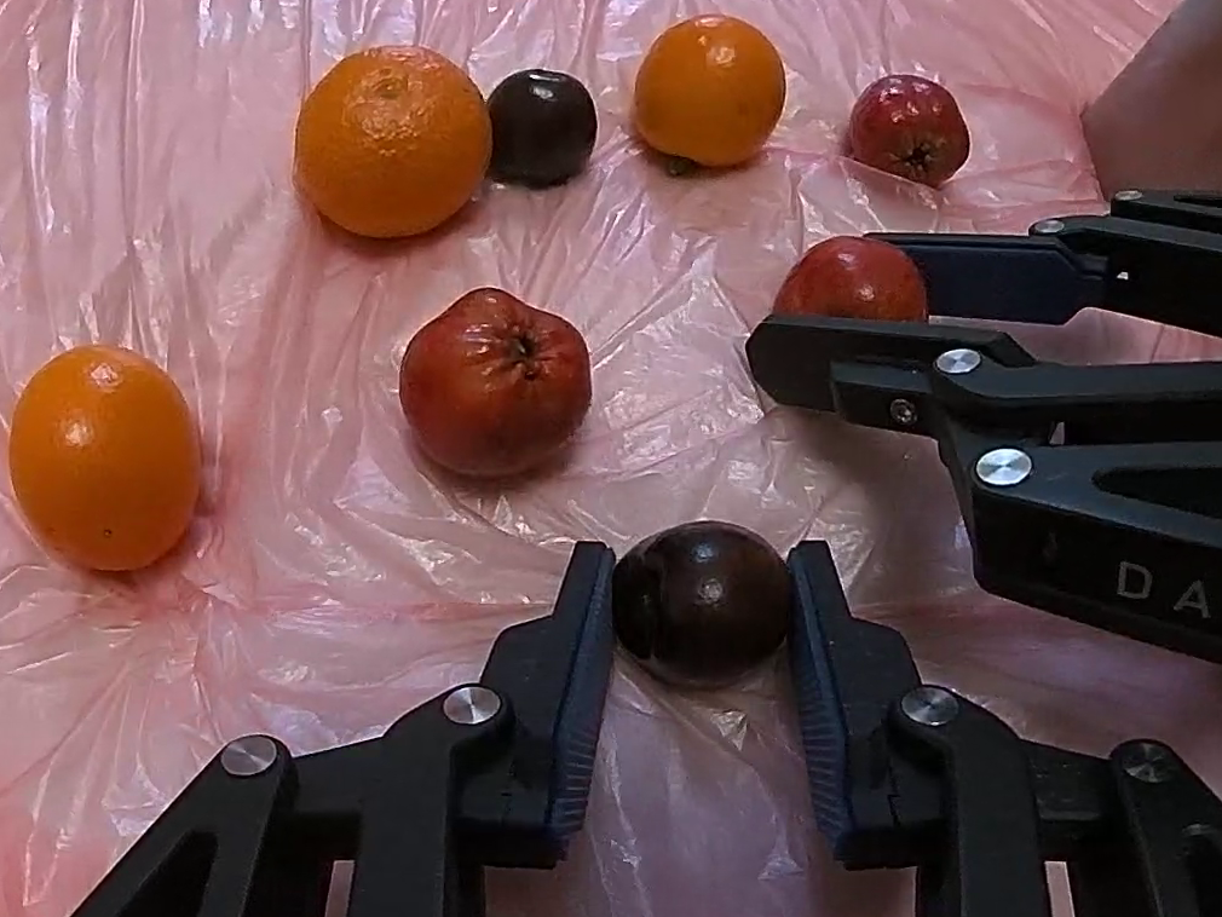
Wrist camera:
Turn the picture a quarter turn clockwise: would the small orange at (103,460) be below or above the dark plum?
Above.

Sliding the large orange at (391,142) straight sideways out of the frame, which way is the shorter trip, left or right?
Left.

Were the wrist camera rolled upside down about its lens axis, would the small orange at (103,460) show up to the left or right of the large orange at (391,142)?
Right.

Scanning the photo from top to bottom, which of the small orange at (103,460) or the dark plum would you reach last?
The dark plum.

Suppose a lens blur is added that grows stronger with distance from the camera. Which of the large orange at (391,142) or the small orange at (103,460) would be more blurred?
The large orange.

